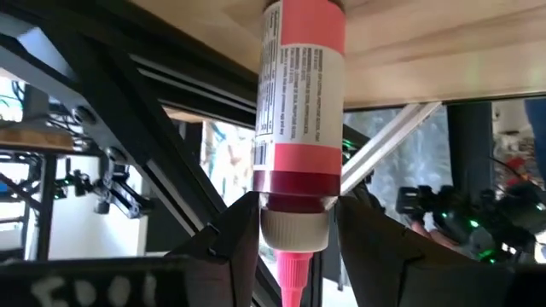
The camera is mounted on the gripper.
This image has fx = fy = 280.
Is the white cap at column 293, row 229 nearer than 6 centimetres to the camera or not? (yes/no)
no
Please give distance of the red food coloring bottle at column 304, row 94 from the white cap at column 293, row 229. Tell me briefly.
Approximately 4.9 centimetres.
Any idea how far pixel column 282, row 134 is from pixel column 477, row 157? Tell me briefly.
They're about 183.6 centimetres apart.
